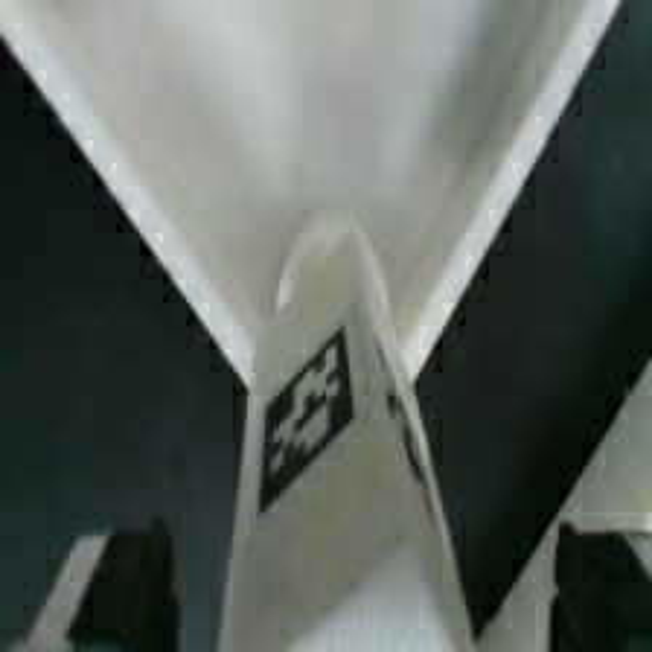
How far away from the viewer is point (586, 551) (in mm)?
76

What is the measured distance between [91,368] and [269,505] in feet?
0.38

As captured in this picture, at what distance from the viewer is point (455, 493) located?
0.17 metres

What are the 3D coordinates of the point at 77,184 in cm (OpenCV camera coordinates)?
(-8.4, -2.5, 15.3)

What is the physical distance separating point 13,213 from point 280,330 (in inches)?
4.19

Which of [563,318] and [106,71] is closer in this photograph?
[106,71]

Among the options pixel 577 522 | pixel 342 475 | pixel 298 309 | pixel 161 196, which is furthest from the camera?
pixel 577 522

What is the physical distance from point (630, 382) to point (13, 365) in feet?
0.73

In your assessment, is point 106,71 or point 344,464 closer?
point 344,464

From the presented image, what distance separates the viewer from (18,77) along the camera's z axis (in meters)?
0.15

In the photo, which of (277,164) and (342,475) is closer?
(342,475)

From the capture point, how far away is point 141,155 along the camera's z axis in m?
0.14

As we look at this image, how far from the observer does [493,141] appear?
15.2 cm

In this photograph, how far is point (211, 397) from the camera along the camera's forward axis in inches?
6.51

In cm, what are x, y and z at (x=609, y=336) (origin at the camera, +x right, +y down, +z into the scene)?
(10.2, 0.3, 16.9)

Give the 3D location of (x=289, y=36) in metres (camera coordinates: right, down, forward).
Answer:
(-0.013, -0.052, 0.148)

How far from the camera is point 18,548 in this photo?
0.556 ft

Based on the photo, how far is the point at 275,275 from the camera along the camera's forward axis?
6.22 inches

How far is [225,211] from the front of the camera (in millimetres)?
155

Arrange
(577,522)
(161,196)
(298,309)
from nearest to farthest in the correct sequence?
(298,309)
(161,196)
(577,522)

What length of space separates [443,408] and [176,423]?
0.321 feet

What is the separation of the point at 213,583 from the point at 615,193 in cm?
16.6

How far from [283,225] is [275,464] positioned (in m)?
0.08
